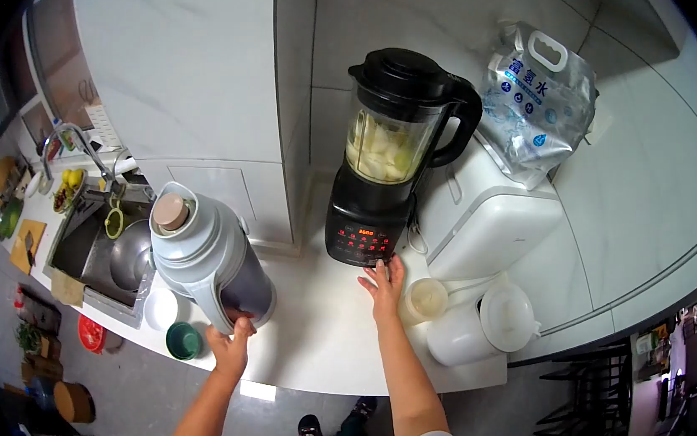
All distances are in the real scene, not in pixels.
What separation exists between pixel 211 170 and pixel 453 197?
58.7cm

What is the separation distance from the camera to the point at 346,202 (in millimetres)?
535

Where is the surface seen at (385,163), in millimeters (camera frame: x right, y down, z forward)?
(63, -93, 427)

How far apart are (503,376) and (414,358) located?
1.171ft

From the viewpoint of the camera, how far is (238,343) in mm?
314

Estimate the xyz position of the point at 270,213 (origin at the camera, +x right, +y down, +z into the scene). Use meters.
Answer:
(-0.172, -0.010, 0.551)

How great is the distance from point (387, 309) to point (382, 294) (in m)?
0.04

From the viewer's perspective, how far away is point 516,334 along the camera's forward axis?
34.2cm

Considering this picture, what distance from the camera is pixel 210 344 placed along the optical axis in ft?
1.03

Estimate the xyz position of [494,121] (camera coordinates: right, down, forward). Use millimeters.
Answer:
(286, -195, 424)

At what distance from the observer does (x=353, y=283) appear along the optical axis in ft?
2.02

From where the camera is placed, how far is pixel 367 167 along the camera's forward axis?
0.43 meters

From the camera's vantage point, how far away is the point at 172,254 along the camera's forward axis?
0.26m

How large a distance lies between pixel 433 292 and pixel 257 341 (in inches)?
16.27

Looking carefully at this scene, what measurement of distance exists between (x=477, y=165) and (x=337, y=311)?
0.44m

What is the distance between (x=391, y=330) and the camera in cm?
46.9

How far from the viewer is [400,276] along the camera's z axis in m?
0.58
